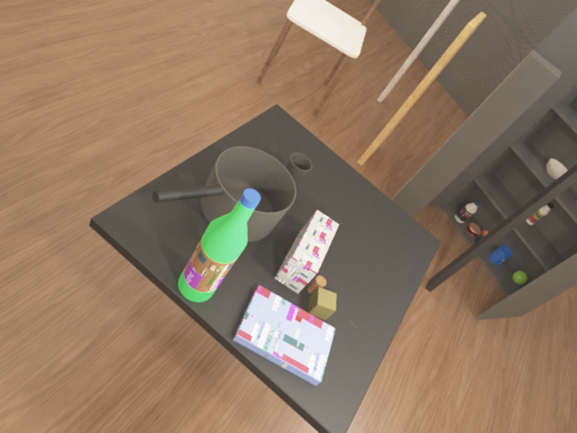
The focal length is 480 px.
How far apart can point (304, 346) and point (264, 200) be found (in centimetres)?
39.8

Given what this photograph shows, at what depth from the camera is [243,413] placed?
63.19 inches

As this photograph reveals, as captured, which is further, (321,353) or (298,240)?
(298,240)

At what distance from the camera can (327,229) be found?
113.9cm

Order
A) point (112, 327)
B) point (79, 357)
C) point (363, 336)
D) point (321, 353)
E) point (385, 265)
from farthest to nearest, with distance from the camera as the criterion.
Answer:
point (112, 327) > point (79, 357) > point (385, 265) > point (363, 336) > point (321, 353)

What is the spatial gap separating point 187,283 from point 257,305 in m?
0.16

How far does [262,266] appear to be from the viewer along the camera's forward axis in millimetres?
1109

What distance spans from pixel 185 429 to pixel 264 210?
773mm

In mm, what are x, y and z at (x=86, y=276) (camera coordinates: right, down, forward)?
(-689, 203, 1649)

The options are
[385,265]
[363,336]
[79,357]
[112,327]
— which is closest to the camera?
[363,336]

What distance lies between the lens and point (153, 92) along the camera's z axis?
2.37m

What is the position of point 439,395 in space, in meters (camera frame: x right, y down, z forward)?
(0.633, 0.751, 2.023)

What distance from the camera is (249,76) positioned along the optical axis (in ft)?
9.29

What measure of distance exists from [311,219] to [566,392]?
6.595 ft

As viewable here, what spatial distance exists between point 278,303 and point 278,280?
0.251 feet

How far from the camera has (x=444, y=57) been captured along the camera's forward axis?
2.27 meters

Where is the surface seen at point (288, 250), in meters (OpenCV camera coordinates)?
(0.001, 0.083, 1.175)

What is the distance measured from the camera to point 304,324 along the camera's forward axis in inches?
40.73

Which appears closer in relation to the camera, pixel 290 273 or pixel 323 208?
pixel 290 273

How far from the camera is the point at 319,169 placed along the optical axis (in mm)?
1422

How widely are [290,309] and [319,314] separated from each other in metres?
0.08

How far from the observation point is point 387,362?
6.580ft

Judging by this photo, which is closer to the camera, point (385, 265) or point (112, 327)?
point (385, 265)
